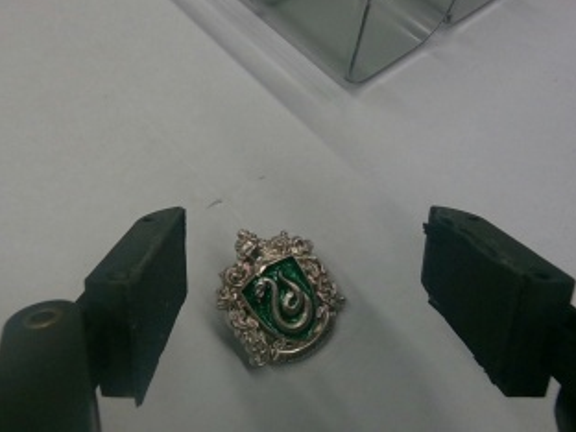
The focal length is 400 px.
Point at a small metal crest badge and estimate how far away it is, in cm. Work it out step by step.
Location: (281, 301)
Edges: (228, 319), (322, 265)
Size in pixels = sqrt((322 - 228)^2 + (319 - 265)^2) = 108 px
Real size ≈ 3.2 cm
Distance from the camera = focal length * real size / size in pixels = 400 * 3.2 / 108 = 11.9 cm
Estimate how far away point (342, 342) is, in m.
0.120
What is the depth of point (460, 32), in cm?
18.1
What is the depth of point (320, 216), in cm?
13.9
